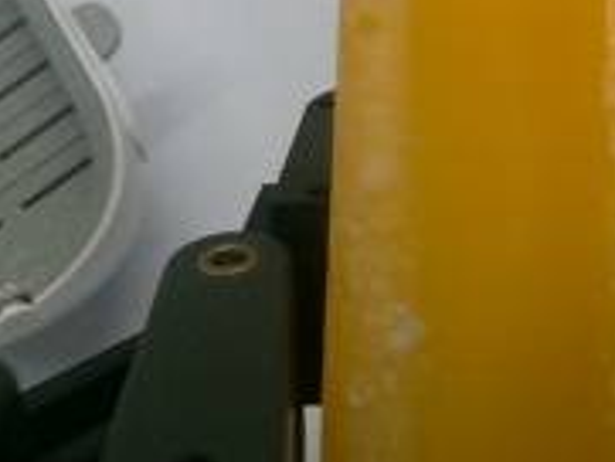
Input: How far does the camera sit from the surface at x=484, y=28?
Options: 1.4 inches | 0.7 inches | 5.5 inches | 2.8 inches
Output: 2.8 inches
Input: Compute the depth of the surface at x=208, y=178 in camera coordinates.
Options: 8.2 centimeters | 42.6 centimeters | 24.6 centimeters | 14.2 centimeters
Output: 24.6 centimeters
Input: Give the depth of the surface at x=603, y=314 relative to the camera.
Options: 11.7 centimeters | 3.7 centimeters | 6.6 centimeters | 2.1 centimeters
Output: 6.6 centimeters
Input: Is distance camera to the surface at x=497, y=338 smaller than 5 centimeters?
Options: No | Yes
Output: No
